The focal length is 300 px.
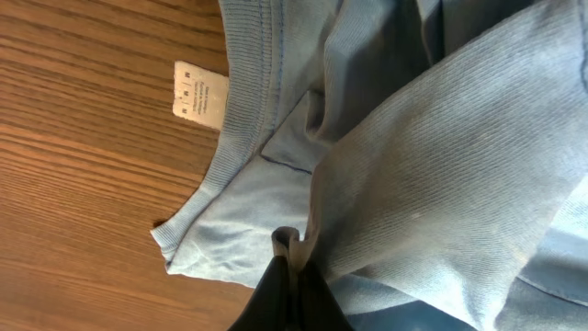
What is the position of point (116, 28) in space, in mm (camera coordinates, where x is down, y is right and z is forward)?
(-54, -70, 116)

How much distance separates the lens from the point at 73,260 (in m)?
0.247

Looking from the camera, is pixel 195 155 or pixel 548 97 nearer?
pixel 548 97

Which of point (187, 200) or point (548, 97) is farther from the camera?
point (187, 200)

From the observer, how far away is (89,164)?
168mm

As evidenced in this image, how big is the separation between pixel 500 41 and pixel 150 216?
7.68 inches

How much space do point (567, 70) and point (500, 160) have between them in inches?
1.13

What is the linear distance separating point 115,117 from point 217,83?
0.060m

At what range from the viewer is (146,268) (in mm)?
233

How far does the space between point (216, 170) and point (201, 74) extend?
0.162 ft

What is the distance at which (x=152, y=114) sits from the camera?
13.9 centimetres

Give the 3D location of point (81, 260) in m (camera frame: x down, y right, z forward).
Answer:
(0.078, -0.177, 0.244)

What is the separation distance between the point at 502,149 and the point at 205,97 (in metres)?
0.111

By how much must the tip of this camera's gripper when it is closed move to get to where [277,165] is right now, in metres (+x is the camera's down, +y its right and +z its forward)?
(-0.034, -0.007, 0.042)

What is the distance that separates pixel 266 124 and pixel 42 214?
19.3cm

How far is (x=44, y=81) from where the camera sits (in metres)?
0.138

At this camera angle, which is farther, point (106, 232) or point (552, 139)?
point (106, 232)

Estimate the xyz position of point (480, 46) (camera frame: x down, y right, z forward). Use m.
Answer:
(-0.032, 0.050, 0.080)

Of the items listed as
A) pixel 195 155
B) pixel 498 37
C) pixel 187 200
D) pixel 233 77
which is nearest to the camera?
pixel 498 37

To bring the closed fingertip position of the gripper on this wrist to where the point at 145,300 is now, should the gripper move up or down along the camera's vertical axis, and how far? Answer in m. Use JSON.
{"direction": "down", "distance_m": 0.089}

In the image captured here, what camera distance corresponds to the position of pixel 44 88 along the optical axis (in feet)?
0.460

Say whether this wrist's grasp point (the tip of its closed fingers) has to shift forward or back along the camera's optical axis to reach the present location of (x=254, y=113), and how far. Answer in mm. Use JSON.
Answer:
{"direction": "forward", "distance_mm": 33}

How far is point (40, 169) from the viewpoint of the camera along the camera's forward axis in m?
0.179

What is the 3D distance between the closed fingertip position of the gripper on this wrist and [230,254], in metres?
0.097

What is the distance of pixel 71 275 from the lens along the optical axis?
0.872 feet

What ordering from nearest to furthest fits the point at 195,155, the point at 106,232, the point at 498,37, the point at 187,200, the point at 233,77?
the point at 498,37 → the point at 233,77 → the point at 195,155 → the point at 187,200 → the point at 106,232

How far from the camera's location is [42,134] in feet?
0.523
